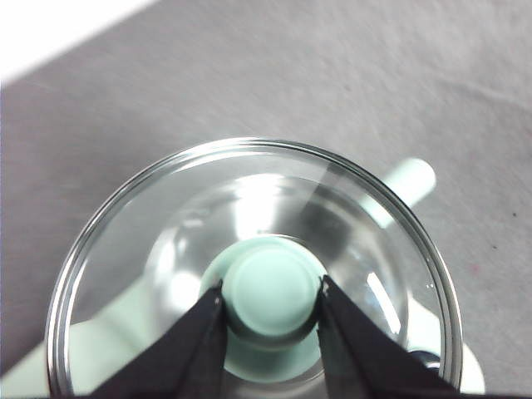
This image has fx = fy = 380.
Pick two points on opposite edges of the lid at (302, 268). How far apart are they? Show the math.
Actual span ≈ 15.5 cm
Edge pixels: (63, 268), (445, 268)
Span in the image = 445 - 63 = 382 px
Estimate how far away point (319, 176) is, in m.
0.186
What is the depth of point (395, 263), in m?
0.172
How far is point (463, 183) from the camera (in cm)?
44.0
